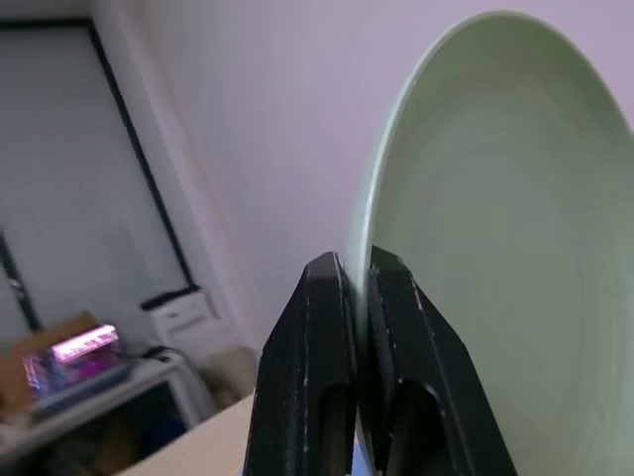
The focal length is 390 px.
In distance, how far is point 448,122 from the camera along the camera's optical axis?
12.7cm

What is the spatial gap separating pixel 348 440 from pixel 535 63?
0.144 metres

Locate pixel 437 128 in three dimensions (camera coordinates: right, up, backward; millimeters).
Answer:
(40, 35, -124)

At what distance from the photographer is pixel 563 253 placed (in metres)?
0.165

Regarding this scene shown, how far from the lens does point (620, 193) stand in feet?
0.551

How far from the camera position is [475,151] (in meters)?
0.136

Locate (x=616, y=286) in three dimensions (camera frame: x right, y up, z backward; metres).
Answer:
(0.134, -0.021, -0.169)

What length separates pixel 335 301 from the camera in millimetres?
69

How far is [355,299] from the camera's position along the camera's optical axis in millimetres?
77

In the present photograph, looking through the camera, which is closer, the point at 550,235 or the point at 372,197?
the point at 372,197

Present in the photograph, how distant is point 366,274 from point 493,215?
0.279 ft

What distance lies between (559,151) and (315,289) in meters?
0.143

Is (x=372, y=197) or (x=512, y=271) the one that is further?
(x=512, y=271)

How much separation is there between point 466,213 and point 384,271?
69 mm

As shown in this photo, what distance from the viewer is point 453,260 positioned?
0.413ft

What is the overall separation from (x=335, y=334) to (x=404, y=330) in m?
0.012

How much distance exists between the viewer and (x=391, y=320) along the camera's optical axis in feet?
0.220

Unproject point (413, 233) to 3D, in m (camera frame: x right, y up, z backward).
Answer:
(0.030, 0.001, -0.117)

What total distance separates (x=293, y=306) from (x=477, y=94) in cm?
10.7

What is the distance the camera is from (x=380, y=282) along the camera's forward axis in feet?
0.242

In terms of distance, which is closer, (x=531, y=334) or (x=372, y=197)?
(x=372, y=197)
